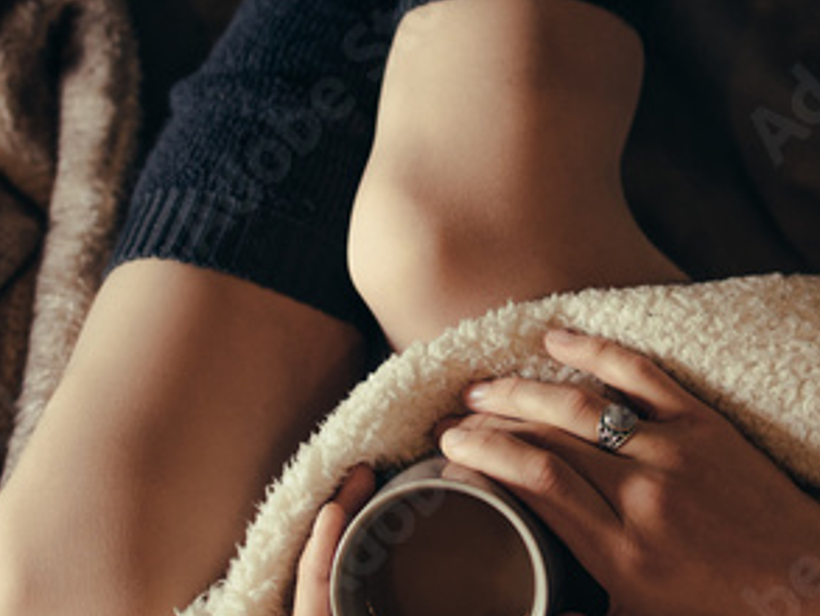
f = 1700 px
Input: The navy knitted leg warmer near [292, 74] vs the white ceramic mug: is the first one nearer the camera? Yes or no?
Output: no
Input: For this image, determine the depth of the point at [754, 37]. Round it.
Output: roughly 87 cm
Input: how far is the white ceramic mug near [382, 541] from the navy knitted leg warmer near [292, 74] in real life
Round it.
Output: roughly 24 cm
